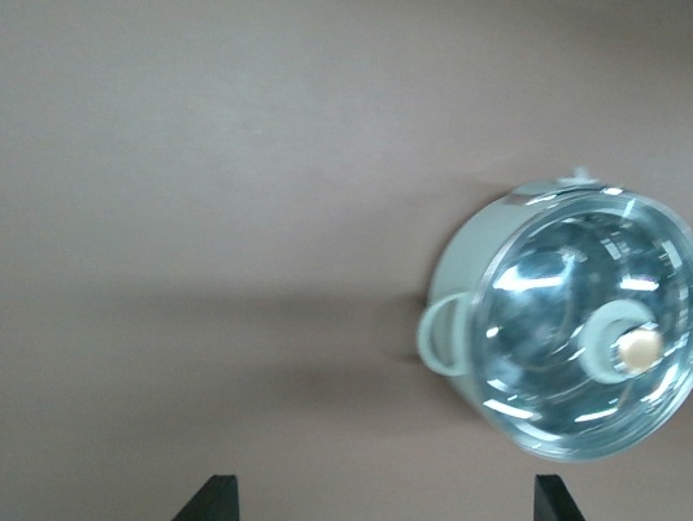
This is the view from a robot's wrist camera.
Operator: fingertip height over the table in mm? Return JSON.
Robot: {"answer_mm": 357}
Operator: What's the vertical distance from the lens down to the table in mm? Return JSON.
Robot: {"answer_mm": 506}
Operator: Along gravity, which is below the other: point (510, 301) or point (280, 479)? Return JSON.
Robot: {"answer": "point (280, 479)"}
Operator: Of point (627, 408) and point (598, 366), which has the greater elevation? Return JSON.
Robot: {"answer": "point (598, 366)"}
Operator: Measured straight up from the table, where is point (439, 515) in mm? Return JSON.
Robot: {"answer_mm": 0}
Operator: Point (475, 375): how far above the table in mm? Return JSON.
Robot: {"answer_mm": 128}
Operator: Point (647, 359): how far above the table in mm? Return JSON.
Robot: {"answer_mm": 187}
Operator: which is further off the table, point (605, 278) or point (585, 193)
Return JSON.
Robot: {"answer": "point (585, 193)"}
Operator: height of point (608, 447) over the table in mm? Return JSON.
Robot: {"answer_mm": 133}
